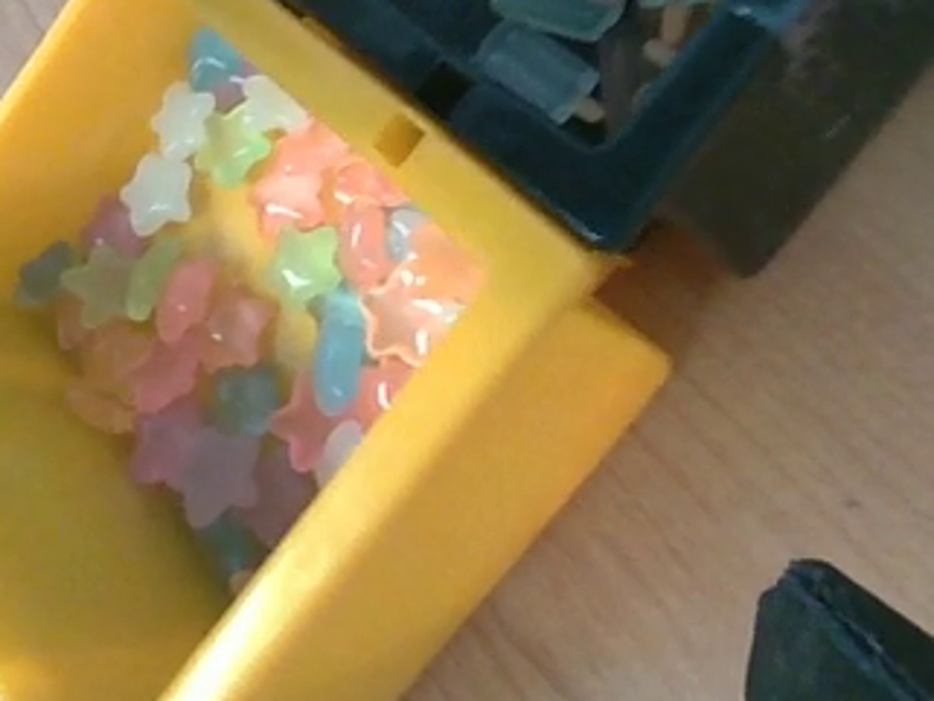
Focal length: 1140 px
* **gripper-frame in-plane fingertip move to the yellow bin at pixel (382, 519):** right by 0.4 centimeters; down by 3.2 centimeters
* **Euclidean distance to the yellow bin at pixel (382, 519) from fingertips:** 5.8 centimeters
